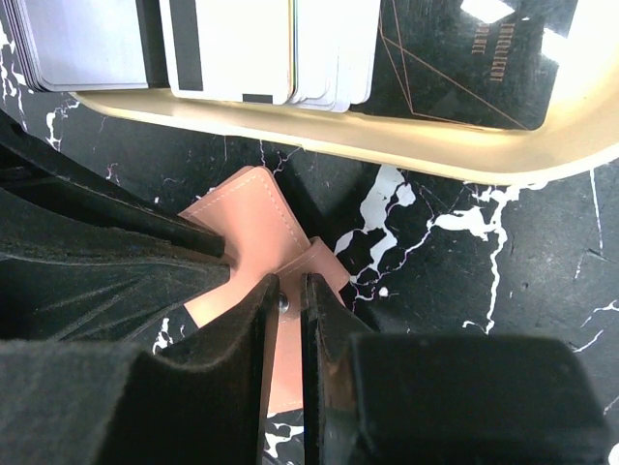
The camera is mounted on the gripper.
How much lateral travel brings the tool tip in line with the tan tray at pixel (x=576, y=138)?
Answer: Roughly 0.074 m right for the tan tray.
How much lateral travel brings the tool tip in line with the card holder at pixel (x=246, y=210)?
Answer: Roughly 0.018 m left for the card holder.
Along the line the hand is pointing, how far ahead of the fingertips does the card holder lie?
Answer: Approximately 0.026 m.
